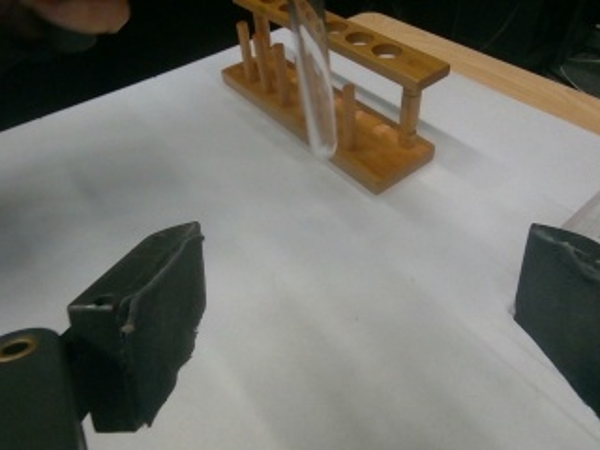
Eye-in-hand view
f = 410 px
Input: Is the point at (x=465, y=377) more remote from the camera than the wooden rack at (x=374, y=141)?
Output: no
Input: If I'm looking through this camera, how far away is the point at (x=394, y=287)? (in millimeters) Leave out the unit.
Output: 262
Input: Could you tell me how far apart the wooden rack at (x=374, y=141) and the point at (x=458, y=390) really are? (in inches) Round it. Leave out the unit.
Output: 8
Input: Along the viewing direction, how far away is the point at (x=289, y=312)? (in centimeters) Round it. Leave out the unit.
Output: 26
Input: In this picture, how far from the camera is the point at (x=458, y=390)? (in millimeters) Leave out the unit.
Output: 215
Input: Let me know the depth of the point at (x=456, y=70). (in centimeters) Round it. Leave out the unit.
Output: 48
